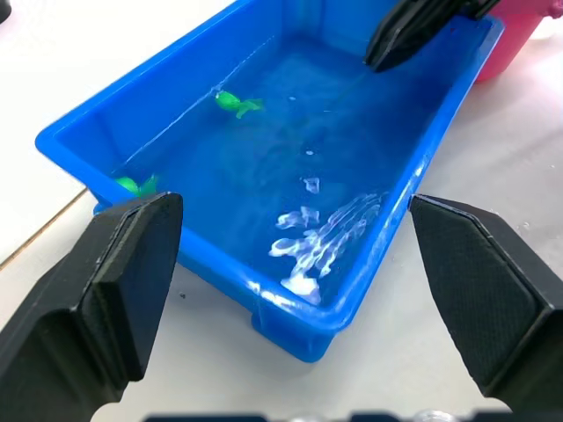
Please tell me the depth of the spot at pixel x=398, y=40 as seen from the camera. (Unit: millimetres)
241 mm
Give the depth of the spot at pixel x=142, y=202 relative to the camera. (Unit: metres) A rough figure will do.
0.08 m
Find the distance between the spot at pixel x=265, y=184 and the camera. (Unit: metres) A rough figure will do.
0.24 m
